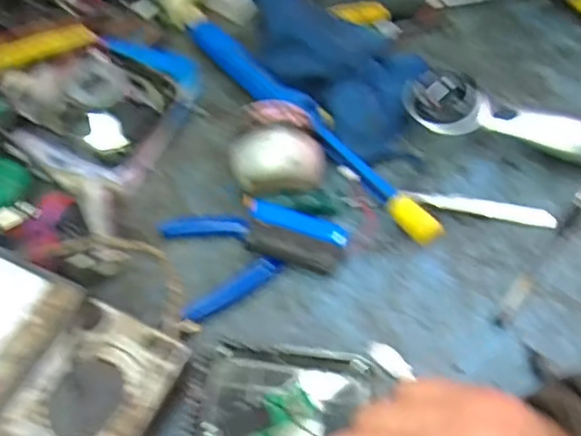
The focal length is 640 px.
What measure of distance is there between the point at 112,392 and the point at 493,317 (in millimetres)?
242

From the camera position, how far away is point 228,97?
559 mm

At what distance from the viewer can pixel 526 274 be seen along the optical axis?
0.44 m

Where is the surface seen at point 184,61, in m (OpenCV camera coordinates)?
(-0.094, -0.137, 0.556)

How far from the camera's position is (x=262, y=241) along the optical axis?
43.2 centimetres

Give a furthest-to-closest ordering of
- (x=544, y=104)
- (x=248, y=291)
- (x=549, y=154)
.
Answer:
(x=544, y=104) > (x=549, y=154) > (x=248, y=291)

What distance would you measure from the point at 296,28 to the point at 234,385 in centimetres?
29.6

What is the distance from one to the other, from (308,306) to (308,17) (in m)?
0.26

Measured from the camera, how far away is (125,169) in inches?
19.18

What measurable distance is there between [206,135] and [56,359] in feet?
0.76

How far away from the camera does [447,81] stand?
0.48 metres

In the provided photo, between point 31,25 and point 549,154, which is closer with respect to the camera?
point 549,154

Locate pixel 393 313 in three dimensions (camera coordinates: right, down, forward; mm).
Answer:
(68, 63, 428)

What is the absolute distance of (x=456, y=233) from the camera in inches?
18.09

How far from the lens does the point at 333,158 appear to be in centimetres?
47.8

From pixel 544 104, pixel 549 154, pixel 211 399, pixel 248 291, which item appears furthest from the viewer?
pixel 544 104

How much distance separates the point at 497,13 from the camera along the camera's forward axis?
2.031ft

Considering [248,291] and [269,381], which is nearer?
[269,381]

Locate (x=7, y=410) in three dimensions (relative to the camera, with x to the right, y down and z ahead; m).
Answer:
(-0.157, 0.107, 0.357)

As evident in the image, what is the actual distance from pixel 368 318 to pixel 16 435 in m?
0.22

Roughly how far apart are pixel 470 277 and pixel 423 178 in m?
0.09

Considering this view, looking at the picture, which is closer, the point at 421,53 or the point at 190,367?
the point at 190,367

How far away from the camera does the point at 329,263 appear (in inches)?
17.10
